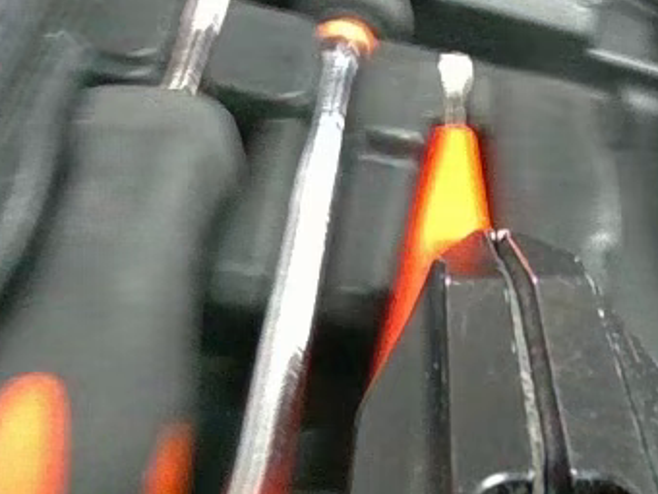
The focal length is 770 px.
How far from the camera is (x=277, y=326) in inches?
3.84

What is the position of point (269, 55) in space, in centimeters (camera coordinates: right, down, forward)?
(-0.9, -2.9, 11.6)

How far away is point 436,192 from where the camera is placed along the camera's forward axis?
0.359 feet

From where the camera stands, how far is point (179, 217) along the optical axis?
0.099 meters

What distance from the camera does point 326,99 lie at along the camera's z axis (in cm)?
11.6

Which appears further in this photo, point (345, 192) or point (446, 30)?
point (446, 30)

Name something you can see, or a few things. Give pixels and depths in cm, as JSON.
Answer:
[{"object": "thin red tester screwdriver", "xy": [440, 188], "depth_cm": 11.0}]

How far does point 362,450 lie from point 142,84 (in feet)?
0.233

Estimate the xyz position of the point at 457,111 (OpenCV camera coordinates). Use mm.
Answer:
(20, -22, 120)

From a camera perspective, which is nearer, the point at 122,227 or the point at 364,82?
the point at 122,227

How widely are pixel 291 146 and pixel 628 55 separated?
0.078 meters

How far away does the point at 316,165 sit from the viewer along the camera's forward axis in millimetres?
111

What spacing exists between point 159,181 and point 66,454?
0.116 ft

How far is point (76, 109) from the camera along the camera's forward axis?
0.103 meters

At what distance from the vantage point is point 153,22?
117 mm

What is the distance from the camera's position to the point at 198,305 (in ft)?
0.320

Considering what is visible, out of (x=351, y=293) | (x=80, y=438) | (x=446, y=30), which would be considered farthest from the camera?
(x=446, y=30)
